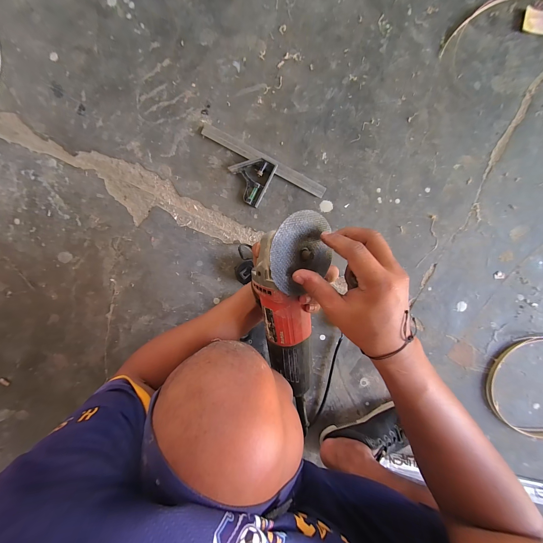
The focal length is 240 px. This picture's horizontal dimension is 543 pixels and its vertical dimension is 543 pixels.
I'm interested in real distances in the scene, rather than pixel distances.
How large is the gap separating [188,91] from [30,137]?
39.2 cm

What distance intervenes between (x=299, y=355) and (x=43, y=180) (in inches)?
28.36

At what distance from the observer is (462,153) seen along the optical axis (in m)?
0.537

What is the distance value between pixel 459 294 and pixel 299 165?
19.27 inches

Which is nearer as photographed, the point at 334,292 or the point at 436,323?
the point at 334,292

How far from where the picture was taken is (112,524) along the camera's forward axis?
128 millimetres

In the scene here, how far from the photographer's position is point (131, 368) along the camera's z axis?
30.3 cm

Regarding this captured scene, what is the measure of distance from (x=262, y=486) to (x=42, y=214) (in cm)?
74.3

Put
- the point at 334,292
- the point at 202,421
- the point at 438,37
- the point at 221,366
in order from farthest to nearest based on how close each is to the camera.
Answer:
the point at 438,37 > the point at 334,292 > the point at 221,366 > the point at 202,421

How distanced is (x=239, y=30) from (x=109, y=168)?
42.7 centimetres

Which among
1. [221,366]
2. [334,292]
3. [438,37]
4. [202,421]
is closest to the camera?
[202,421]

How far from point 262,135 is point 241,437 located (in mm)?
566

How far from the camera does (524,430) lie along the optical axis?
1.970ft

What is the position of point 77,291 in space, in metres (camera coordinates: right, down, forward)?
(-0.482, 0.051, 0.593)

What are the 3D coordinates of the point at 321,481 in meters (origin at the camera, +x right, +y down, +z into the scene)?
(0.080, 0.334, 0.378)

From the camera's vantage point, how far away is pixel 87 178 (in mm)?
565

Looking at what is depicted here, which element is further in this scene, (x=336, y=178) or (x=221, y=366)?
(x=336, y=178)

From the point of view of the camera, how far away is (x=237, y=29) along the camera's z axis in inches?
20.75

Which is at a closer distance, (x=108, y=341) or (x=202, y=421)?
(x=202, y=421)

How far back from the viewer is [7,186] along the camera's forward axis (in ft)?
1.896

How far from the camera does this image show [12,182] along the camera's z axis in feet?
1.883

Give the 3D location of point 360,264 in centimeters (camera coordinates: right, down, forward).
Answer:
(7.9, -0.7, 21.2)

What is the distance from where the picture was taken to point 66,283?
0.596m
